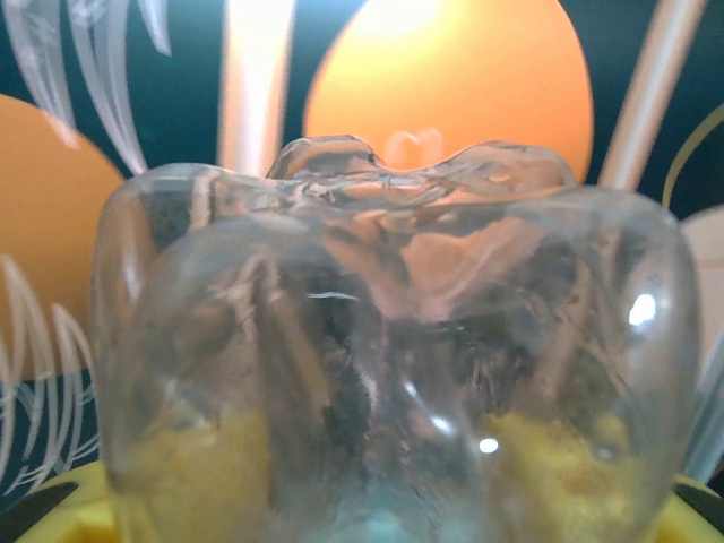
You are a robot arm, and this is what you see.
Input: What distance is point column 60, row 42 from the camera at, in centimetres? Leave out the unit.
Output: 29.3
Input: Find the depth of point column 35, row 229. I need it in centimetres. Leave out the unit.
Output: 33.1
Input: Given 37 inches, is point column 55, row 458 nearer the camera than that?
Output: Yes
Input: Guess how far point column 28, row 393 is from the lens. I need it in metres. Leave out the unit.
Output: 0.377
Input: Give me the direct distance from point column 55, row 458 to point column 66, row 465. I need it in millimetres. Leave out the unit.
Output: 11
